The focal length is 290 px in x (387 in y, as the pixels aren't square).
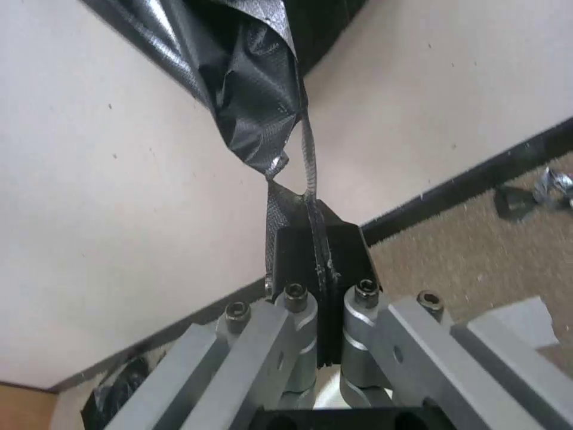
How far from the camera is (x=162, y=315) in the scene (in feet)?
2.63

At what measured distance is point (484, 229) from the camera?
488 millimetres

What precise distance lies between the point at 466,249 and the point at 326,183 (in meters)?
0.26

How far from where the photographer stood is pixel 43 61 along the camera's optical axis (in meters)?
0.34

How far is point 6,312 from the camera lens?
2.483ft

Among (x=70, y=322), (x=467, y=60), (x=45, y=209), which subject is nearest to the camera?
(x=467, y=60)

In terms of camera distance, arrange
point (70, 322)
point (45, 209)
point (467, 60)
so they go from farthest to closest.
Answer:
1. point (70, 322)
2. point (45, 209)
3. point (467, 60)

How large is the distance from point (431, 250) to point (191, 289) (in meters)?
0.55

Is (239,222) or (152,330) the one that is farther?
(152,330)

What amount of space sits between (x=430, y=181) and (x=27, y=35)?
585 mm

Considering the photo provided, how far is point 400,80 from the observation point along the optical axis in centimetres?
38.0

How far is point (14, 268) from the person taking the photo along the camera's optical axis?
24.41 inches

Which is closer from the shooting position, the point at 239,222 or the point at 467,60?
the point at 467,60

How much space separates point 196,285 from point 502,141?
655 millimetres

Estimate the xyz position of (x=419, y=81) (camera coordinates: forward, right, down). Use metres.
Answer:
(0.382, 0.177, -0.134)

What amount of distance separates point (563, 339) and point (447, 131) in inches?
10.30

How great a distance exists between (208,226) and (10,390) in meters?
1.28

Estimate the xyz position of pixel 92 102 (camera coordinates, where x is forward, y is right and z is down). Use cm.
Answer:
(37.7, -25.7, -11.2)

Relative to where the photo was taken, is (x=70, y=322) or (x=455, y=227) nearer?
(x=455, y=227)

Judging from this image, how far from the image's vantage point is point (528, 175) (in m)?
0.48

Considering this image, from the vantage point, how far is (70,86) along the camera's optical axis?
1.185ft

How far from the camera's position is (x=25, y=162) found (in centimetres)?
43.5

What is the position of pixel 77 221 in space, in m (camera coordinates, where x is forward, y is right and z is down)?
(0.531, -0.390, 0.009)
